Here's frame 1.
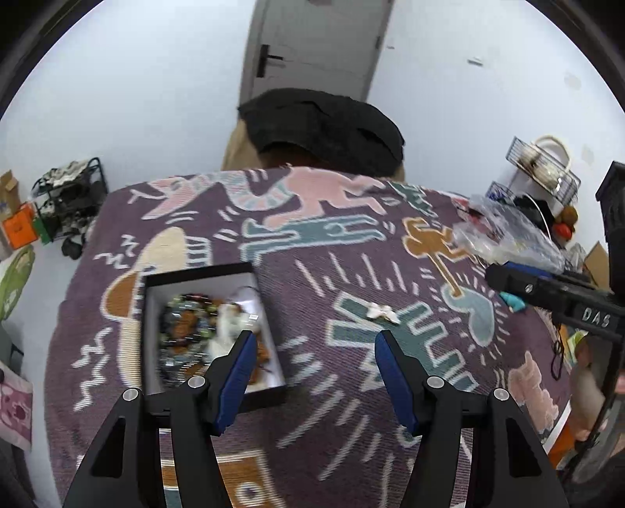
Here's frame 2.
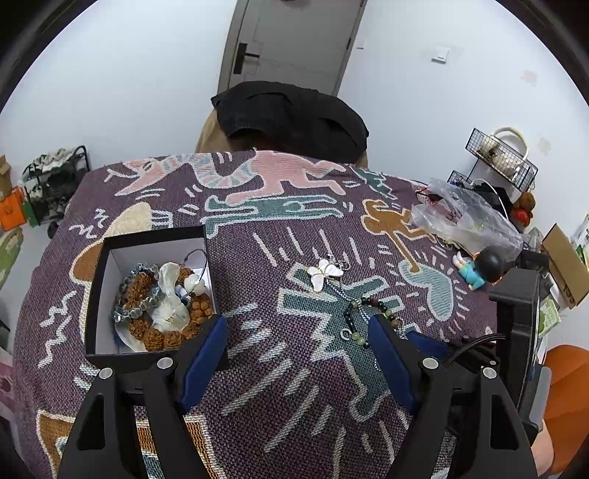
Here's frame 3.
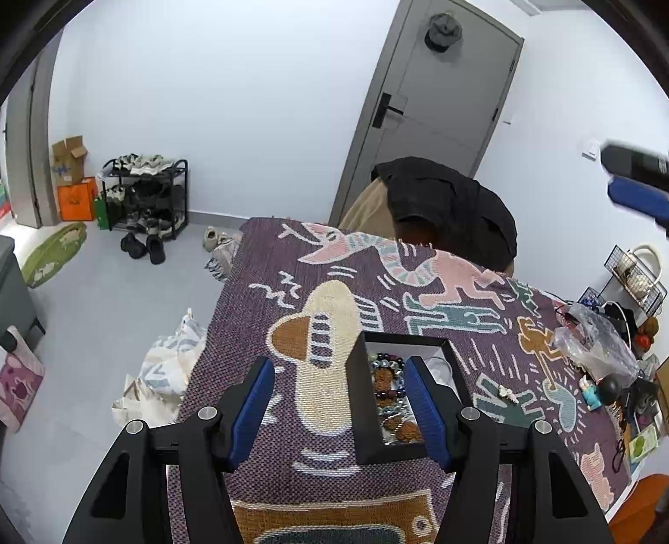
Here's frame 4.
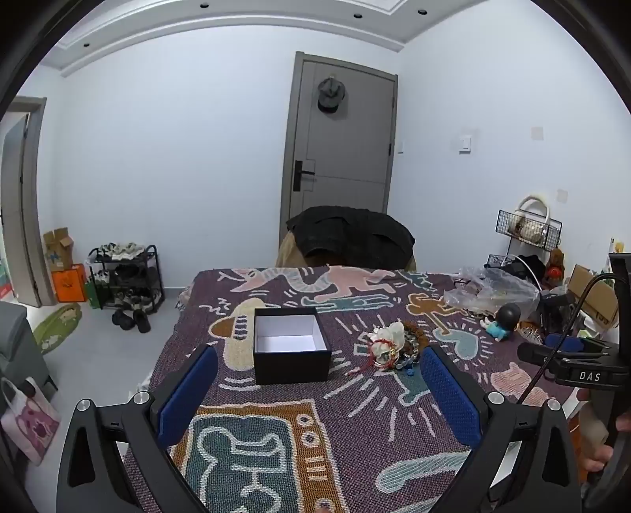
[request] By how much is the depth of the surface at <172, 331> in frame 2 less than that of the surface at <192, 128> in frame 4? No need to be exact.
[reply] 123 cm
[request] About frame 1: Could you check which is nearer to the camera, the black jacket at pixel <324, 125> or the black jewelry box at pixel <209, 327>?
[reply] the black jewelry box
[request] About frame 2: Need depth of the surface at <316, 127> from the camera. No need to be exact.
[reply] approximately 58 cm
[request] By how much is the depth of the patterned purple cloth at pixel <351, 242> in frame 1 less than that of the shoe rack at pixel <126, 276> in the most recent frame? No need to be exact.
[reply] 111 cm
